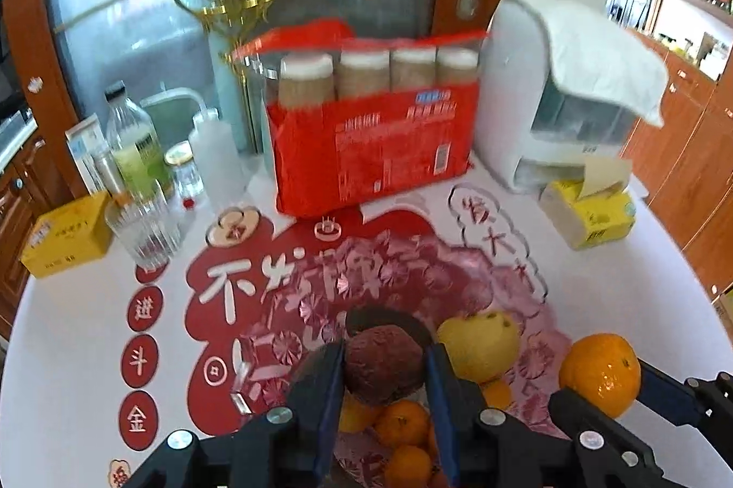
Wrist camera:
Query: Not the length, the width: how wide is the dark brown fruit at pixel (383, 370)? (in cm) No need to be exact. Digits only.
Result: 3
